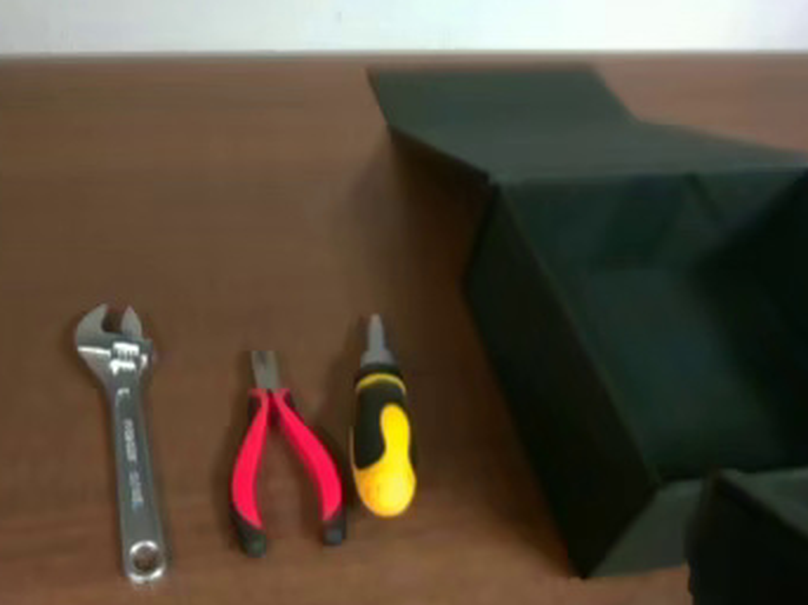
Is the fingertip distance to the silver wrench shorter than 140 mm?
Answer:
Nope
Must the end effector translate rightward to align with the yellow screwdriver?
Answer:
Yep
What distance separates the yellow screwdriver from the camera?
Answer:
Around 345 mm
